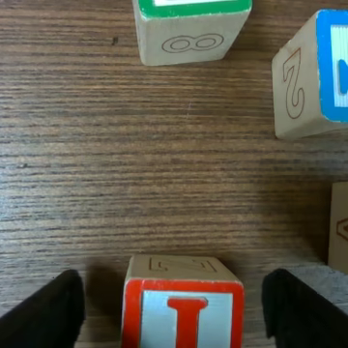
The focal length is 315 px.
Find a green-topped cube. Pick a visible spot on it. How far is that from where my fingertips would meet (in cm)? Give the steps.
Where the fingertips would meet: pixel (176, 285), depth ≈ 9.5 cm
Green-topped cube: pixel (190, 29), depth ≈ 8.8 cm
Ahead = object depth - fingertip depth = 8.8 - 9.5 = -0.7 cm
Right of the fingertips ≈ 0.4 cm
Down from the fingertips ≈ -7.5 cm
Straight-line distance = sqrt(ahead^2 + right^2 + down^2) = sqrt((-0.7)^2 + 0.4^2 + (-7.5)^2) = 7.5 cm
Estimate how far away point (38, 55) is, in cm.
10.8
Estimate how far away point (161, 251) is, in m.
0.11
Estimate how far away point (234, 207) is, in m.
0.11
